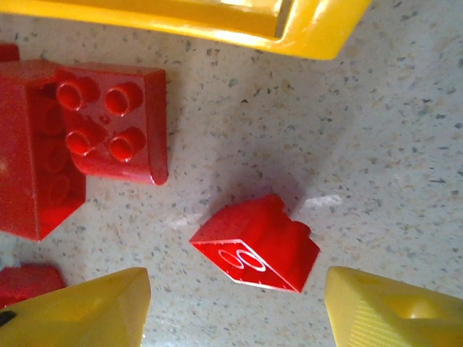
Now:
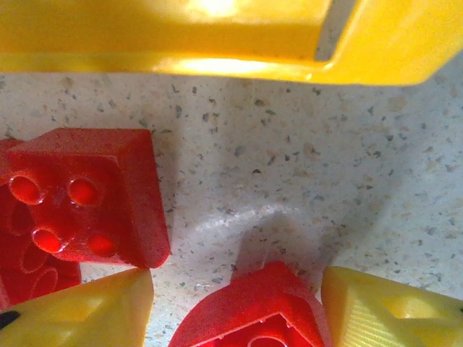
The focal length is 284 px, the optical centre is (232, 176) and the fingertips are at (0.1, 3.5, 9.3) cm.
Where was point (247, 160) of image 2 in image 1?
[237, 91]
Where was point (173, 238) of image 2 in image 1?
[172, 160]
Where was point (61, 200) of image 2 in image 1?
[95, 109]
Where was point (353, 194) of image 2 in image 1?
[317, 125]
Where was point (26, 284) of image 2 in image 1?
[46, 186]
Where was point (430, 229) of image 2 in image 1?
[373, 159]
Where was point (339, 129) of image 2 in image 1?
[309, 69]
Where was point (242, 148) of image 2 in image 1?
[235, 80]
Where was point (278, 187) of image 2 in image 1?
[260, 116]
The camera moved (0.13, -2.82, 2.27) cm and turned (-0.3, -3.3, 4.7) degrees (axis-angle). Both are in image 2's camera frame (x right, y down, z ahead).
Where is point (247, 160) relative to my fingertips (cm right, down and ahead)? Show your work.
Match in image 1: (237, 91)
Lens distortion: small
With the camera's turn undone = (237, 91) rotated by (0.3, 3.3, -4.7) degrees = (246, 88)
Shift in y = 88 − 160 = -72 px
Pixels from centre = 88 − 176 = -88 px
Depth = (focal length × move down − pixels from centre × move ahead) ÷ shift = (284 × (-2.82) − (-88) × 2.27) ÷ (-72) = (-800.88 − (-199.76)) ÷ (-72) = -601.12 ÷ (-72) = 8.3 cm
Right of the camera = (x − centre x) × depth ÷ focal length = (247 − 232) × 8.3 ÷ 284 = 0.4 cm
Down from the camera = (y − centre y) × depth ÷ focal length = (160 − 176) × 8.3 ÷ 284 = -0.5 cm
From the fingertips = (right, down, depth) − fingertips = (0.4, -0.5, 8.3) − (0.1, 3.5, 9.3) = (0.3, -4.0, -1.0) cm
Between the fingers? no
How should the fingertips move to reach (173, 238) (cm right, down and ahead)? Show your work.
Match in image 1: (172, 160)
Lens distortion: small
With the camera's turn undone = (172, 160) rotated by (0.3, 3.3, -4.7) degrees = (188, 163)
Shift in y = 163 − 238 = -75 px
Pixels from centre = 163 − 176 = -13 px
Depth = (focal length × move down − pixels from centre × move ahead) ÷ shift = (284 × (-2.82) − (-13) × 2.27) ÷ (-75) = (-800.88 − (-29.51)) ÷ (-75) = -771.37 ÷ (-75) = 10.3 cm
Right of the camera = (x − centre x) × depth ÷ focal length = (173 − 232) × 10.3 ÷ 284 = -2.1 cm
Down from the camera = (y − centre y) × depth ÷ focal length = (238 − 176) × 10.3 ÷ 284 = 2.2 cm
From the fingertips = (right, down, depth) − fingertips = (-2.1, 2.2, 10.3) − (0.1, 3.5, 9.3) = (-2.2, -1.3, 1.0) cm
Between the fingers? maybe
